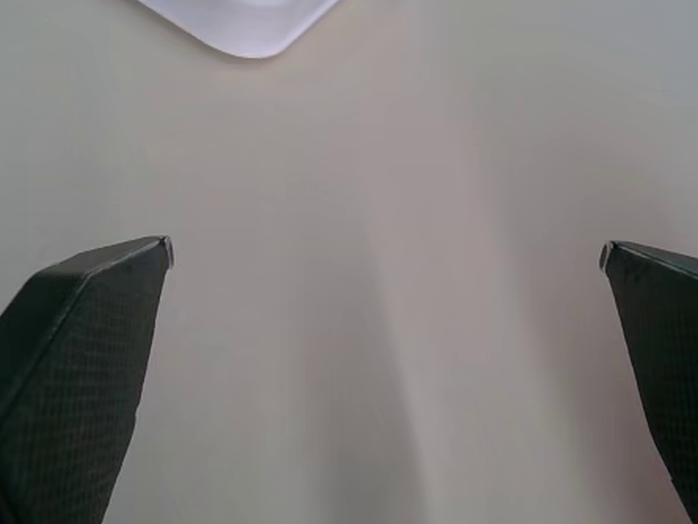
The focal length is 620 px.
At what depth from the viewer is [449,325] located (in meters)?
0.16

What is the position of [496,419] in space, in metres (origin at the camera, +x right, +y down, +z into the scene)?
(0.036, 0.038, 0.152)

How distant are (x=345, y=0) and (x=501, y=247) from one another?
0.10m

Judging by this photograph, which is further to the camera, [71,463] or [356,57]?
[356,57]

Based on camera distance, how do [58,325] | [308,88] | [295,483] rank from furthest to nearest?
[308,88]
[295,483]
[58,325]

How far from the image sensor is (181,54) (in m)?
0.18

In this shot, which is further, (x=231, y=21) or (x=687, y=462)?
(x=231, y=21)

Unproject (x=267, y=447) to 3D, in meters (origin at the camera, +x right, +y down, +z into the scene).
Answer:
(-0.017, 0.040, 0.134)

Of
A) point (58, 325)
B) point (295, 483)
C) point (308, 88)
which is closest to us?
point (58, 325)

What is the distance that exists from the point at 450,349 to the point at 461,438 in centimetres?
2.3

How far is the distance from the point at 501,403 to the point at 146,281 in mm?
99

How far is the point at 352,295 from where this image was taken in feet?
0.52

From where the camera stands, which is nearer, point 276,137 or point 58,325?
point 58,325

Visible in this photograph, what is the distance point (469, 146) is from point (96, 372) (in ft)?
0.49

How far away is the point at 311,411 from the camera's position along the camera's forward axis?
141 mm

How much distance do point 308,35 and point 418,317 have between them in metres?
0.10

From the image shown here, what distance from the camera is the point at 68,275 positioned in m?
0.07

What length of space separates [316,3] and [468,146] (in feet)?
0.21

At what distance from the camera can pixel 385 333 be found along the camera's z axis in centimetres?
15.6

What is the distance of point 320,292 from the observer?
0.15m

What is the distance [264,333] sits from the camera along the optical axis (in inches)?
5.72

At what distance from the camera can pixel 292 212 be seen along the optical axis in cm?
16.4

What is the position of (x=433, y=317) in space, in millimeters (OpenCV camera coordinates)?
(22, 14, 163)
